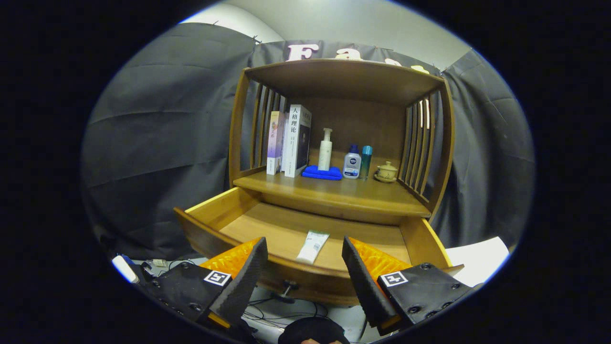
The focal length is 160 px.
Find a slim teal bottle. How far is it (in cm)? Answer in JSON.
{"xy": [365, 158], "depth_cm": 54.0}
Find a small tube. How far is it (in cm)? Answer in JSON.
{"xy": [317, 238], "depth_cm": 36.0}
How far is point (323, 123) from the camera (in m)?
0.64
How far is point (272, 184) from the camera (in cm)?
42.2
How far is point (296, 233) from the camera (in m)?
0.38
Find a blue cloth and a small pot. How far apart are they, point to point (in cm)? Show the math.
Blue cloth: pixel (331, 175), depth ≈ 52.6 cm
Small pot: pixel (387, 170), depth ≈ 52.6 cm
Offset in the image plane ≈ 21.1 cm
Depth offset = 52.6 - 52.6 = 0.0 cm
Straight-line distance = √(offset in the image plane² + depth offset²) = √(21.1² + 0.0²) = 21.1 cm
